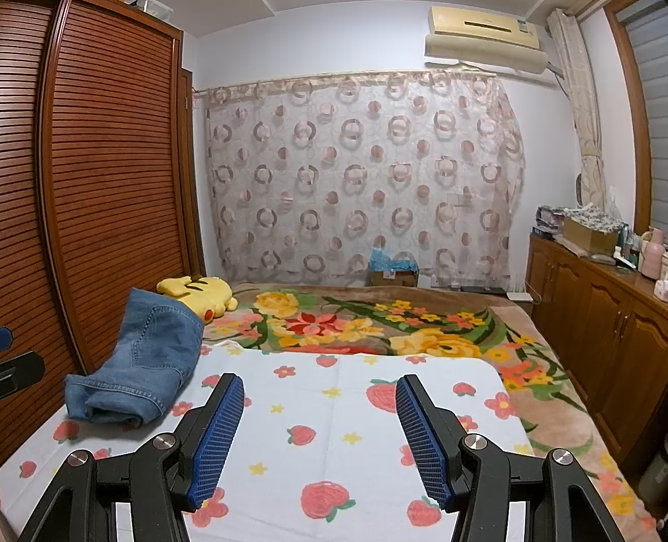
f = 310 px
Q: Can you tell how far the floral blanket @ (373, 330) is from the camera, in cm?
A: 119
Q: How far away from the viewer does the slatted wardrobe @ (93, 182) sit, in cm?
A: 82
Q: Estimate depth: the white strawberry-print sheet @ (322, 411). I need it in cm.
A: 39
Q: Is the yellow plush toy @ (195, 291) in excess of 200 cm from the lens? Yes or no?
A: no
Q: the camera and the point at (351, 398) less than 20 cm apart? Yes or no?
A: no
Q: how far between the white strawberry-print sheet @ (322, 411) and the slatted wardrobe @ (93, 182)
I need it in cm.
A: 104
